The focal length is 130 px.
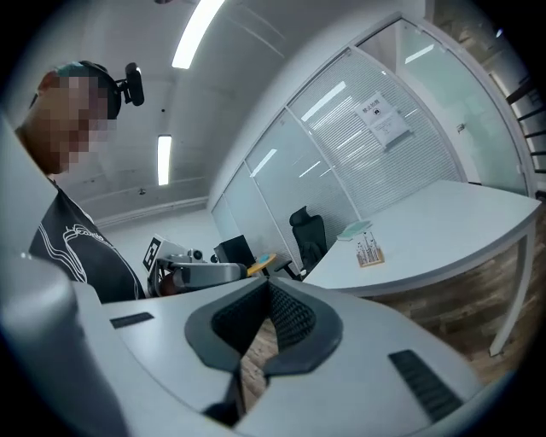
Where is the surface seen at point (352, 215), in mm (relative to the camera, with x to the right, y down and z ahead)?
(865, 2, 1232)

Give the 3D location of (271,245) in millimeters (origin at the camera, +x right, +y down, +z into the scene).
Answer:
(9, 527, 2216)

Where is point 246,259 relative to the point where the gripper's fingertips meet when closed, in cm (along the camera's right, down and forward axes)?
(-35.0, 60.5, 171.9)

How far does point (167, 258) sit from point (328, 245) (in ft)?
5.319

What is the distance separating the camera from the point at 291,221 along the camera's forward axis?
5.229ft

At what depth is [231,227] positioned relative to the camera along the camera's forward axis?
3.079m

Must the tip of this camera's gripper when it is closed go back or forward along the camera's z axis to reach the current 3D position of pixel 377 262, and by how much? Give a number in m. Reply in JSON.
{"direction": "forward", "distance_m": 0.298}

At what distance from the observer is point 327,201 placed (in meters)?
1.399

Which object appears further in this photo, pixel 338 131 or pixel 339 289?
pixel 338 131

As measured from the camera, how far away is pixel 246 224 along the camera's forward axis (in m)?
2.607

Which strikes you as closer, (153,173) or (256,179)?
(256,179)

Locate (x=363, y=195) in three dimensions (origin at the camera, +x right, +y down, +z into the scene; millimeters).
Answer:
(917, -193, 1107)

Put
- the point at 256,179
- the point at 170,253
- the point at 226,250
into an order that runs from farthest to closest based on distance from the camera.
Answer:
the point at 256,179, the point at 226,250, the point at 170,253

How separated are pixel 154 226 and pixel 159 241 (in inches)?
158.97

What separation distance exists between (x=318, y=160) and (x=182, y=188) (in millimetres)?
3969

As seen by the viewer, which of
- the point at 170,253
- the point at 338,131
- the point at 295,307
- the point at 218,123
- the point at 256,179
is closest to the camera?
the point at 295,307

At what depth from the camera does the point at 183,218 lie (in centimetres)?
337.3

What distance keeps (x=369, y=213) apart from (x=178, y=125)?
3465 millimetres

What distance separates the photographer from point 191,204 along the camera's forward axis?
3411 millimetres

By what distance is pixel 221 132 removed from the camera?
8.268 feet

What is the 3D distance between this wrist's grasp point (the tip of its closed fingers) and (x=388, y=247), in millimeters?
650

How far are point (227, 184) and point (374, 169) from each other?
8.660 feet

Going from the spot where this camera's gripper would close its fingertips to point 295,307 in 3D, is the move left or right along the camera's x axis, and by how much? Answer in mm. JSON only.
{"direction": "right", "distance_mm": 23}

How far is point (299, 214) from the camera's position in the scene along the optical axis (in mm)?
1478

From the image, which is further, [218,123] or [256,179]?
[218,123]

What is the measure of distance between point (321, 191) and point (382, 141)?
2.683ft

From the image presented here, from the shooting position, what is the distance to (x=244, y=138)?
2.082 meters
